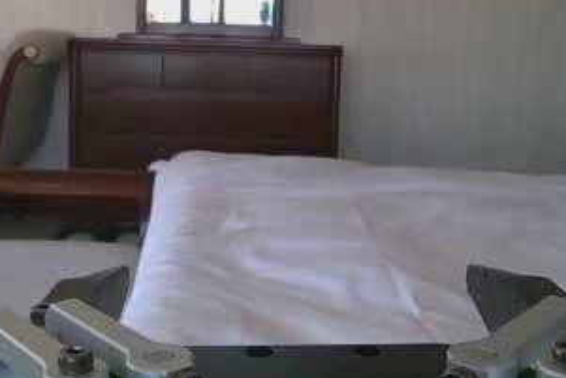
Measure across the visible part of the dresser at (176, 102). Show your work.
Actual size ≈ 111.1 cm
Endpoints: (70, 102), (337, 102)
Size in the image = 337 - 70 = 267 px
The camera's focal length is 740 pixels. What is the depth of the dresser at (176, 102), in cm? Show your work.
Distance from the camera = focal length × actual size / size in the image = 740 × 111.1 / 267 = 307.9 cm
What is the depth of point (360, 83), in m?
3.595
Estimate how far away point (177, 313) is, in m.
0.754
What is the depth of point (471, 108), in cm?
362.5
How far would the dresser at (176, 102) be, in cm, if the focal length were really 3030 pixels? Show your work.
Distance from the camera = focal length × actual size / size in the image = 3030 × 111.1 / 267 = 1260.8 cm
